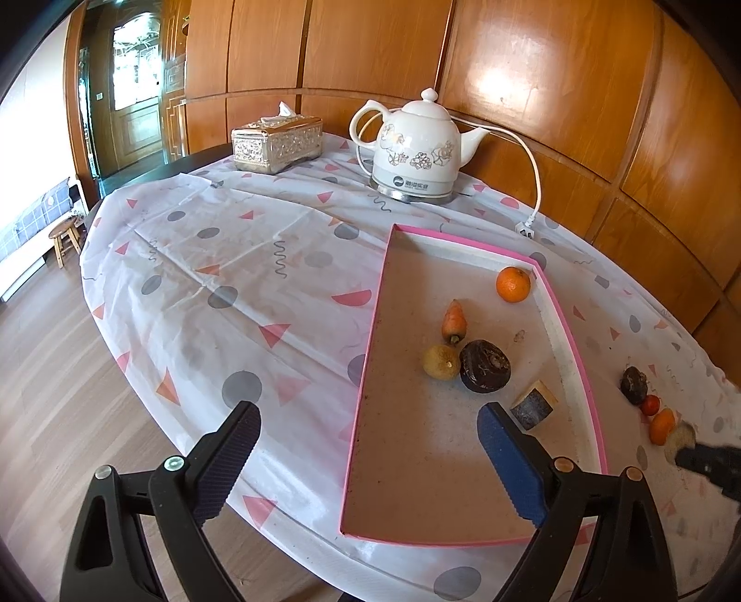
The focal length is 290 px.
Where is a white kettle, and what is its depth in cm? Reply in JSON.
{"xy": [420, 149], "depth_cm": 37.5}
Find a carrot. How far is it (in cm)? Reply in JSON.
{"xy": [454, 322], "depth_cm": 23.0}
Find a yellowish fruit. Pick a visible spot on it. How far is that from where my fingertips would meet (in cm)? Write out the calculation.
Where the fingertips would meet: pixel (367, 396), depth ≈ 13.1 cm
Yellowish fruit: pixel (441, 362), depth ≈ 19.8 cm
Forward = object depth - fingertip depth = 19.8 - 13.1 = 6.7 cm
Right of the fingertips ≈ 5.2 cm
Down from the fingertips ≈ -0.6 cm
Straight-line distance = sqrt(forward^2 + right^2 + down^2) = sqrt(6.7^2 + 5.2^2 + (-0.6)^2) = 8.5 cm
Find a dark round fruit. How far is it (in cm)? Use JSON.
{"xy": [485, 364], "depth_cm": 19.7}
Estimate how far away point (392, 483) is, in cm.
15.6
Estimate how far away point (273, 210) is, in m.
0.37
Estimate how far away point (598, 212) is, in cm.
38.5
